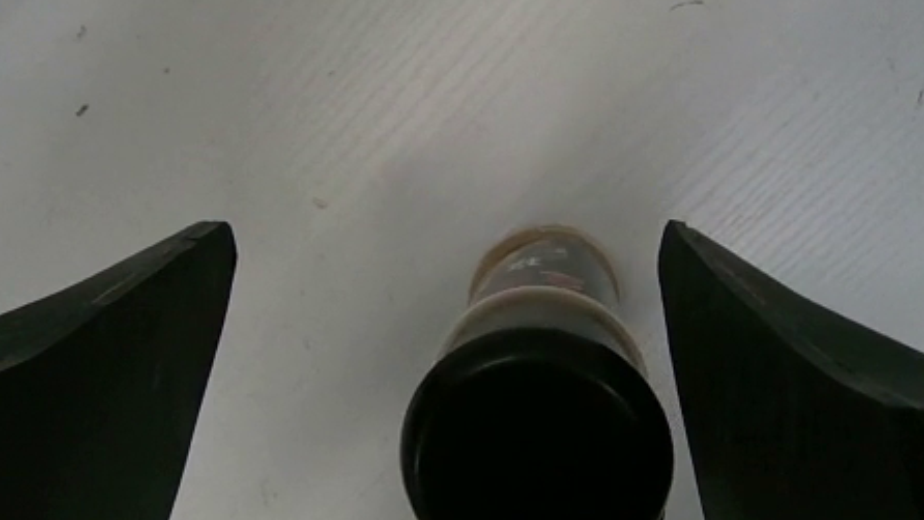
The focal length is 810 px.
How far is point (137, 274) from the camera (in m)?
0.12
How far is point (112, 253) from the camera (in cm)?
23.3
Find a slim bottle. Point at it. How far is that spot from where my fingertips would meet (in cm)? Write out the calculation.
Where the fingertips would meet: at (444, 247), depth ≈ 14.9 cm
Slim bottle: at (537, 452), depth ≈ 11.6 cm
Ahead = object depth − fingertip depth = 11.6 − 14.9 = -3.3 cm
Right of the fingertips ≈ 1.5 cm
Down from the fingertips ≈ 2.6 cm
Straight-line distance = √(ahead² + right² + down²) = √((-3.3)² + 1.5² + 2.6²) = 4.5 cm
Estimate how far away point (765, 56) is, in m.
0.21
